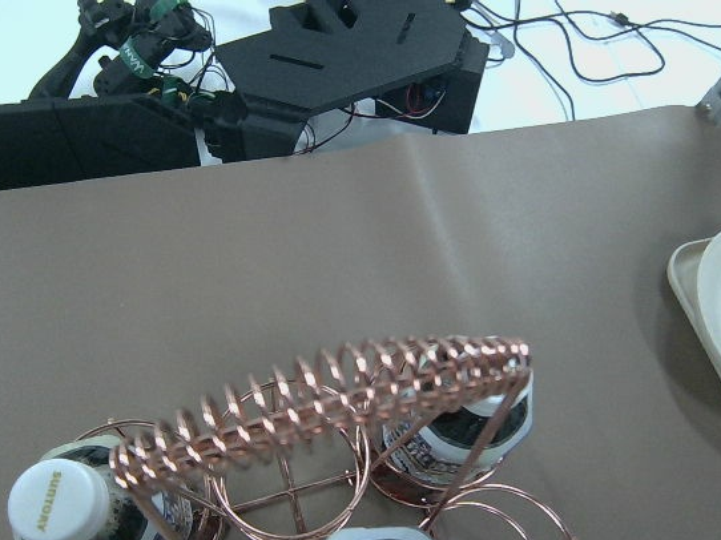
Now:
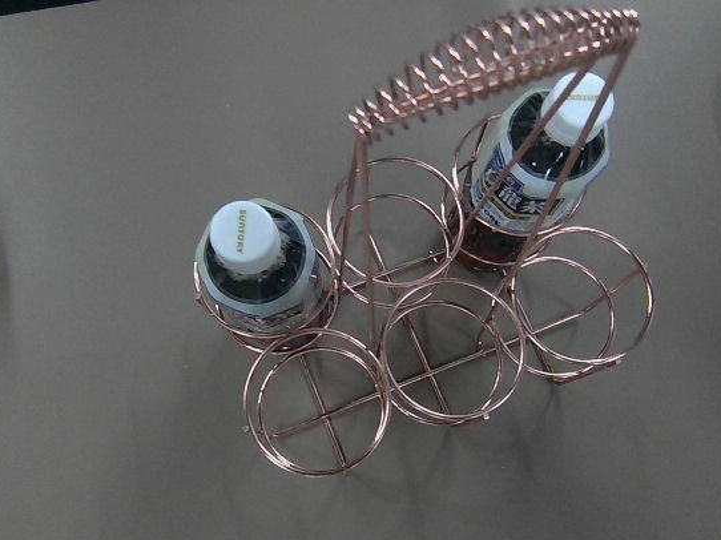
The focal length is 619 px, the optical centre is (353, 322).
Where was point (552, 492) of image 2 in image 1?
out of view
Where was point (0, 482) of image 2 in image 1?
out of view
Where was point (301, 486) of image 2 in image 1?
out of view
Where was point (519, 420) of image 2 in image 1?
out of view
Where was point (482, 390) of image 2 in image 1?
out of view
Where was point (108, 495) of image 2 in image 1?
out of view
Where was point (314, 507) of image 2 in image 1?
out of view
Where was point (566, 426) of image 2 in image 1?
out of view
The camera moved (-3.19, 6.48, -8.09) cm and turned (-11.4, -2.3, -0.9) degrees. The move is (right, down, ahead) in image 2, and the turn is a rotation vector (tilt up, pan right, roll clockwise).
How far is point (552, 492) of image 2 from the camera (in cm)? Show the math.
Same point in image 1: out of view, so can't triangulate
Estimated depth ~ 45.9 cm
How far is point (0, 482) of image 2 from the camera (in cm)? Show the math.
Same point in image 1: out of view, so can't triangulate
Estimated depth ~ 45.6 cm
